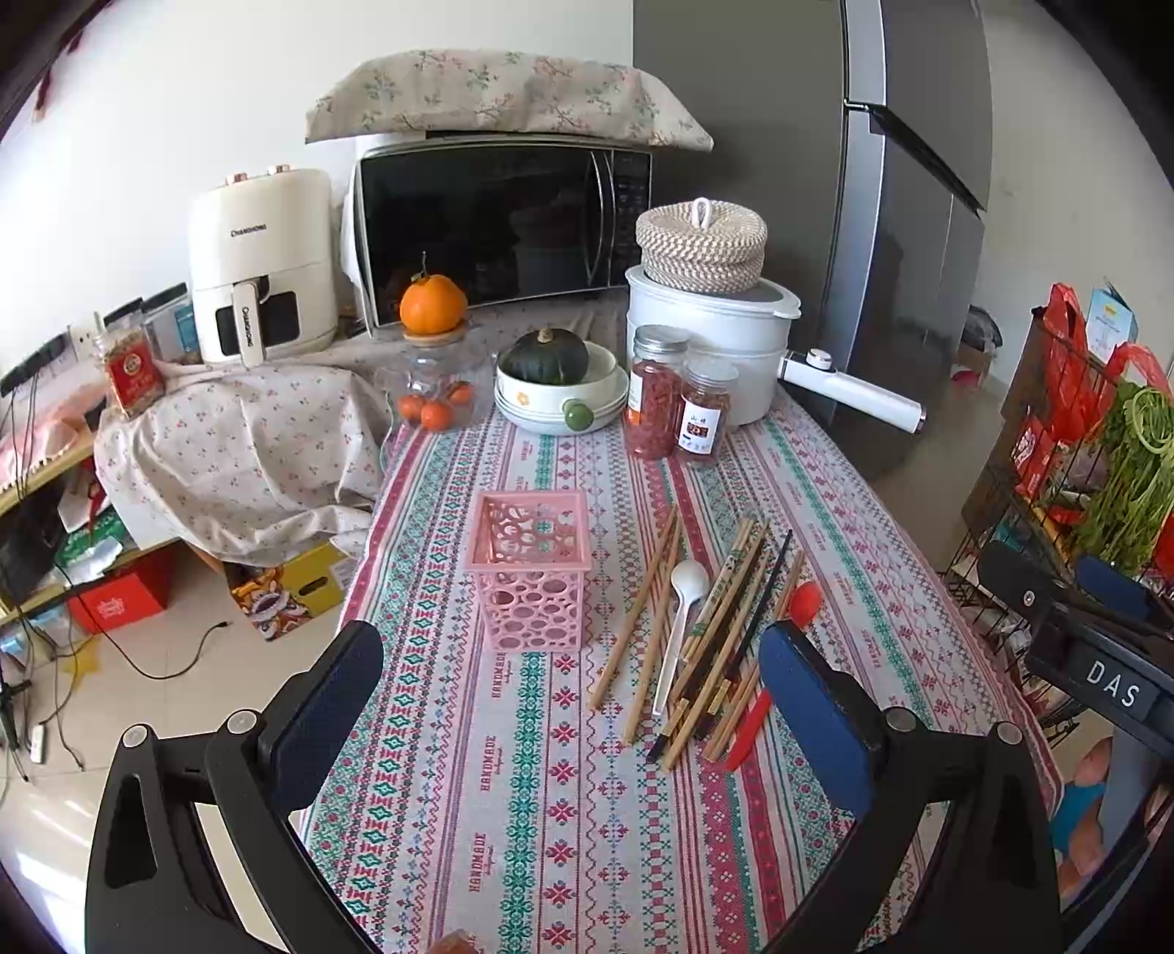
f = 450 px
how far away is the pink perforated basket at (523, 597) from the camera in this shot 11.1 in
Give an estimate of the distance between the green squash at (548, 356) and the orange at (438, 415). 6.2 in
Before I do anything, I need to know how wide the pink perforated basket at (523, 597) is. 2.8 in
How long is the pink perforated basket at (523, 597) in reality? 4.5 in
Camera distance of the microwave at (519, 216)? 21.7 in
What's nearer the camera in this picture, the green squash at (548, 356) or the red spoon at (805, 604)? the red spoon
